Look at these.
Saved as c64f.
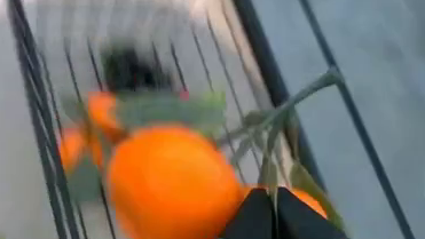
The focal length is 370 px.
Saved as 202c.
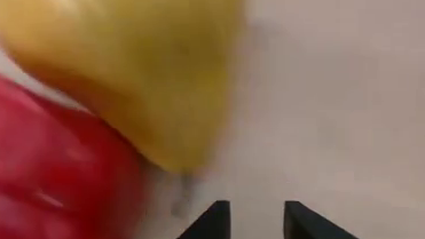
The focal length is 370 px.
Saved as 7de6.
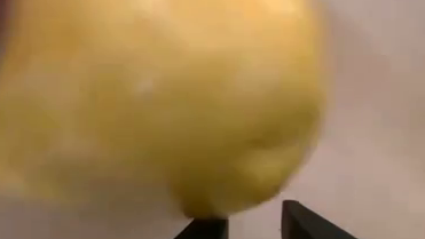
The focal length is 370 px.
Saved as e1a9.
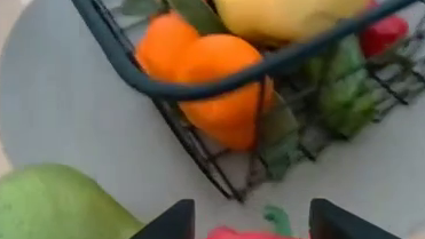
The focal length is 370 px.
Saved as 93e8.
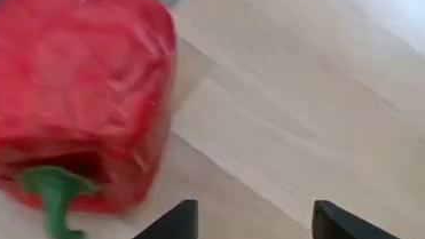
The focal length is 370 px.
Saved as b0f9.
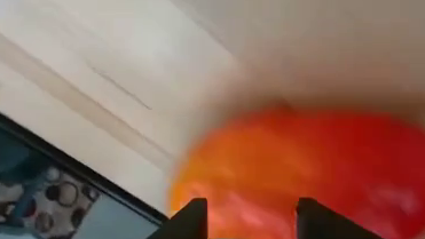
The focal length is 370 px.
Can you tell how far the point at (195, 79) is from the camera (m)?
0.16 m
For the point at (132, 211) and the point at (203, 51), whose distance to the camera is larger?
the point at (132, 211)
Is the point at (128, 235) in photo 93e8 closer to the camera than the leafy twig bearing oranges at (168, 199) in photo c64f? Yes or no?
no
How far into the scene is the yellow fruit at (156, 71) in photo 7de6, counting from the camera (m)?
0.07 m
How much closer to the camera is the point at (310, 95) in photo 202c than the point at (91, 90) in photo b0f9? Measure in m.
0.06 m
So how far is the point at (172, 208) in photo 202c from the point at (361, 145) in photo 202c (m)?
0.07 m
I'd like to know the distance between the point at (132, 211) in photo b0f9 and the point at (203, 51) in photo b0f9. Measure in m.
0.19 m
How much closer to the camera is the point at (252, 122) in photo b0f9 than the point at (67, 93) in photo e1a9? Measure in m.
0.11 m
